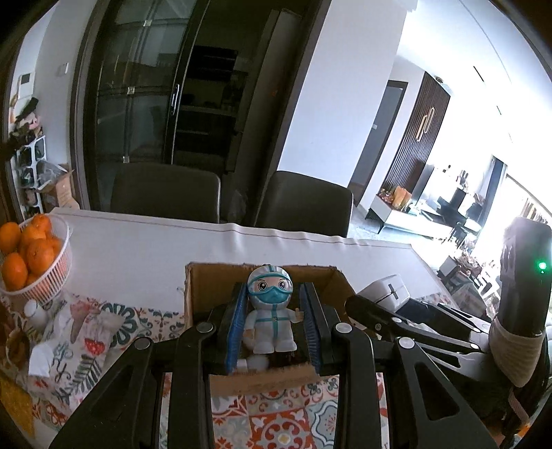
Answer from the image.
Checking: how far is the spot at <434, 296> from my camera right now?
58.5 cm
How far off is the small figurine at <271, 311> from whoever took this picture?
10.8 cm
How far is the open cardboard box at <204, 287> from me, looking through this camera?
28.9 cm
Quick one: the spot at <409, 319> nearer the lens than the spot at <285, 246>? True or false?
true
